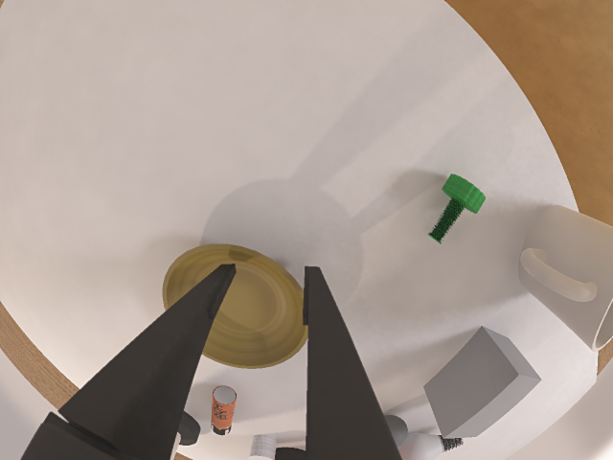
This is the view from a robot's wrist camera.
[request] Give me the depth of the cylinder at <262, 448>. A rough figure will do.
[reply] 200 mm
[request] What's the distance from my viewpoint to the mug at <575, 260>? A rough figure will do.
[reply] 92 mm
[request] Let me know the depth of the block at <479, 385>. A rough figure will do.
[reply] 134 mm
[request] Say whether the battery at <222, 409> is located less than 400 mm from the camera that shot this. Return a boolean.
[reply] true
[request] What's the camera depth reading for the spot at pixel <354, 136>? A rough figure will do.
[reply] 124 mm
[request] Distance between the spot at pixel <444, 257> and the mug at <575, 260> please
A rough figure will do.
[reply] 91 mm
